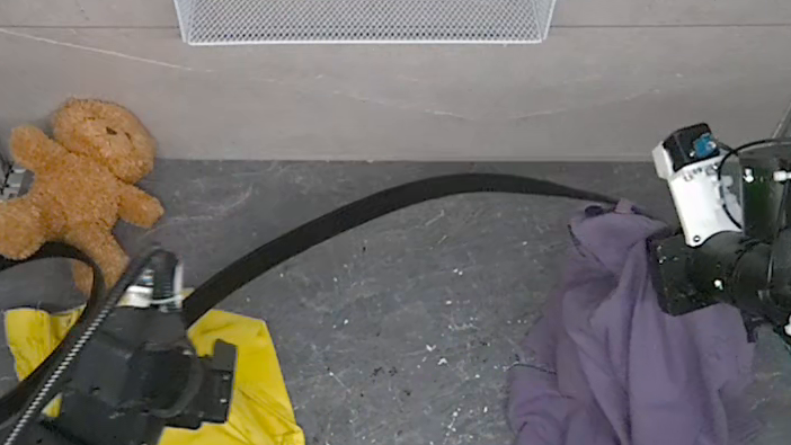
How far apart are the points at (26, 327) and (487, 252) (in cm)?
59.5
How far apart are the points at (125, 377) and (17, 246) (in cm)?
51.5
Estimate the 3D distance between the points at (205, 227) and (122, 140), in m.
0.165
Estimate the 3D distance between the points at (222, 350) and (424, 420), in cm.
36.3
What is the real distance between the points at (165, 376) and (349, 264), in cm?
56.4
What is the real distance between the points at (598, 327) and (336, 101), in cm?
54.6
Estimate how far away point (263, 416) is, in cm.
95.6
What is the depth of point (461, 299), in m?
1.073
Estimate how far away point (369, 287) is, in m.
1.095
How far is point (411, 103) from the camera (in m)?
1.184
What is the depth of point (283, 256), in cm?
98.0
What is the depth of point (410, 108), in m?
1.186
